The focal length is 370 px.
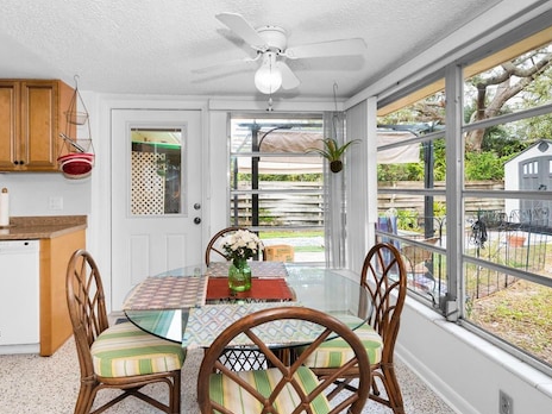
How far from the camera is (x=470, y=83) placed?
245 cm

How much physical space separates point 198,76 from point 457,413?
3.02 meters

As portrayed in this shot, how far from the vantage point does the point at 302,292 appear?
2012 mm

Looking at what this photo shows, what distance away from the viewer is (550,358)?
6.08 feet

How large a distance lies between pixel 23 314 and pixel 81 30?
6.88 feet

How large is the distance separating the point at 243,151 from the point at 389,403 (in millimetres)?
2711

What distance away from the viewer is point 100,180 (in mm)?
3578

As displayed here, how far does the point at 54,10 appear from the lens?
200 centimetres

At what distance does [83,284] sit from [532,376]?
2.16 meters

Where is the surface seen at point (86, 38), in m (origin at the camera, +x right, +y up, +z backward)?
(-1.25, 1.10, -2.37)

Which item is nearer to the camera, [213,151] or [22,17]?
[22,17]

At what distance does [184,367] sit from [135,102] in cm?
258

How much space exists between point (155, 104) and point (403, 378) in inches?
128

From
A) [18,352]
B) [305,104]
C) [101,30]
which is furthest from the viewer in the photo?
[305,104]

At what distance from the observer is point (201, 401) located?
0.97 meters

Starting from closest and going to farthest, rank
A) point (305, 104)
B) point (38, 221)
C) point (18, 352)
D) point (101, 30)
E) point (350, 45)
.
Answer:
1. point (350, 45)
2. point (101, 30)
3. point (18, 352)
4. point (38, 221)
5. point (305, 104)

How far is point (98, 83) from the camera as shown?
10.9 feet

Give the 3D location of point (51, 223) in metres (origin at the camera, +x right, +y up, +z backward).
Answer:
(-2.14, -0.15, -3.37)

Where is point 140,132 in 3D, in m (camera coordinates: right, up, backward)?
(-1.41, 0.77, -3.77)

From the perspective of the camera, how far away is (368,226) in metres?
3.53

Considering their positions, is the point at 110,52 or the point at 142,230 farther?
the point at 142,230

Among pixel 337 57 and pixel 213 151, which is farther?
pixel 213 151

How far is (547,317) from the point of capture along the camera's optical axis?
1913 mm
